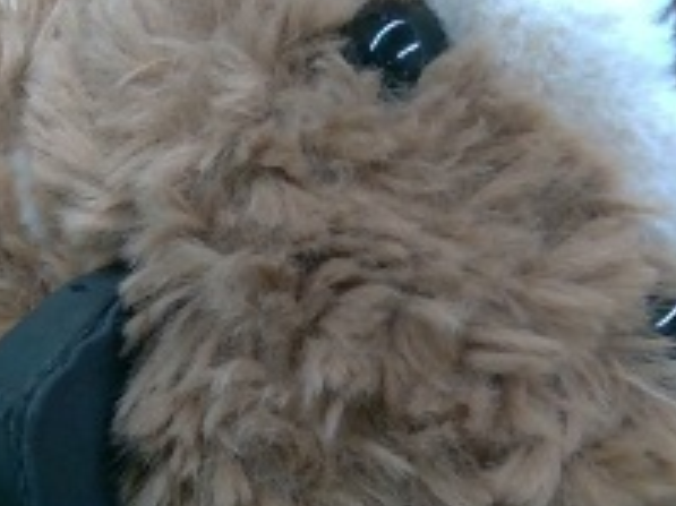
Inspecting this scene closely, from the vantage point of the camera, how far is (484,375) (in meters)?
0.071

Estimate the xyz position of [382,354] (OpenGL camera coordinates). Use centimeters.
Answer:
(0.4, -1.0, -7.2)

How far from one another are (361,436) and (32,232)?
0.164 feet

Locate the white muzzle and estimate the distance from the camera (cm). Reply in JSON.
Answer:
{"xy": [606, 35], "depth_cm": 6.7}

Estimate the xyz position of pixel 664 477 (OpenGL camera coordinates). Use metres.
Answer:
(0.032, -0.022, -0.069)

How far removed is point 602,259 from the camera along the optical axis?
6.9 cm

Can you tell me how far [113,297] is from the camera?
0.263ft

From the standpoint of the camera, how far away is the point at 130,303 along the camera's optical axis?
0.079 m

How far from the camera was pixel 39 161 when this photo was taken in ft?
0.298

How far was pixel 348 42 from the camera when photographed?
78 mm

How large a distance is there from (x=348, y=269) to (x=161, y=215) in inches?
0.82

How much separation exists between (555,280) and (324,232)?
0.076 ft

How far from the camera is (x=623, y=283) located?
0.227 ft

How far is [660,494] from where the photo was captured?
2.72 inches

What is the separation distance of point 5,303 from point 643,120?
7.9 cm
